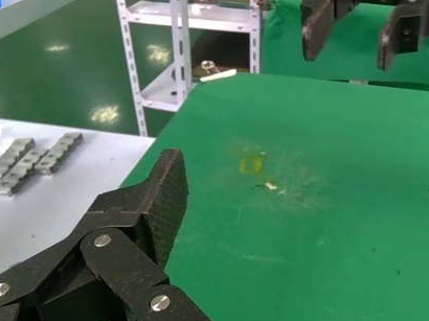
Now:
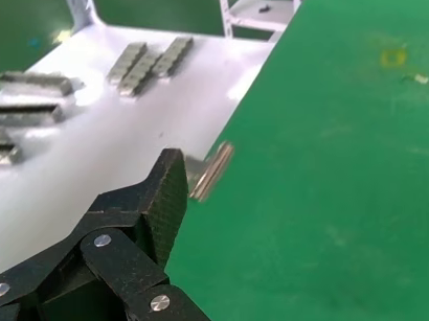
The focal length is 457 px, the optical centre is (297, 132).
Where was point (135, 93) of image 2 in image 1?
[13, 192]
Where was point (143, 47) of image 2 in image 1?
[30, 143]
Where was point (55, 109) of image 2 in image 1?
out of view
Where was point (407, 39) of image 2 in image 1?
[266, 146]
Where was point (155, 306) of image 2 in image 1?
on the gripper
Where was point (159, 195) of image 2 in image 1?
on the gripper
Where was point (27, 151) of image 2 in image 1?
out of view
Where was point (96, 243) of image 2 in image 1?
on the gripper
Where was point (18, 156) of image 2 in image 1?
out of view
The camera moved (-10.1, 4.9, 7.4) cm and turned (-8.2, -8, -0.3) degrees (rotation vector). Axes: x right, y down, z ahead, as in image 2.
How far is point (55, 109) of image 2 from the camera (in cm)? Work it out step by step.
Match in image 1: out of view, so can't triangulate
Depth by eye ≈ 70.7 cm
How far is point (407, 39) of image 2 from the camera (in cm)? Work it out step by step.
Match in image 1: (266, 146)
Lens distortion: small
Without the rotation = (266, 146) rotated by (8.2, 8, 0.3) degrees = (330, 80)
Shift in x = 330 - 407 = -77 px
Pixels from centre = 330 - 297 = 33 px
Depth = (focal length * move right - pixels from centre * move ahead) / shift = (457 * (-10.1) - 33 * 7.4) / (-77) = (-4615.7 - 244.2) / (-77) = -4859.9 / (-77) = 63.1 cm
